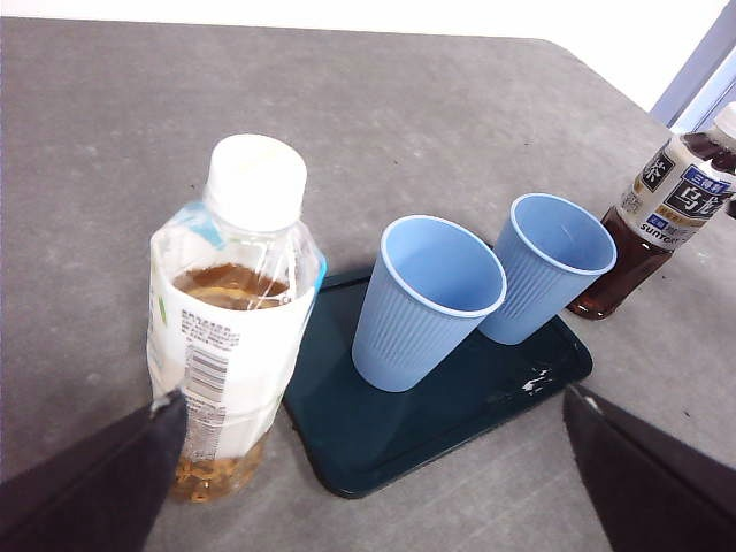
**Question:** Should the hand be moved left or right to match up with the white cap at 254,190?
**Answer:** left

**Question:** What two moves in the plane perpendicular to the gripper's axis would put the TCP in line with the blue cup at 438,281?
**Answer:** right 43 millimeters, down 61 millimeters

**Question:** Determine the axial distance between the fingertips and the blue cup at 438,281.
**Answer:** about 241 millimeters

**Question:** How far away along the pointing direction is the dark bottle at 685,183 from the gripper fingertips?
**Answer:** about 266 millimeters

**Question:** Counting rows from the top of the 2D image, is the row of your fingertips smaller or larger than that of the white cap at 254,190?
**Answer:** larger

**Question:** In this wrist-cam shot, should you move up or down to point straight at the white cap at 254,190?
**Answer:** up

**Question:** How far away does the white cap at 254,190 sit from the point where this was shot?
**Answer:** about 160 millimeters

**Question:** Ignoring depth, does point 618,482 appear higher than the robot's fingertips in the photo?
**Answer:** no

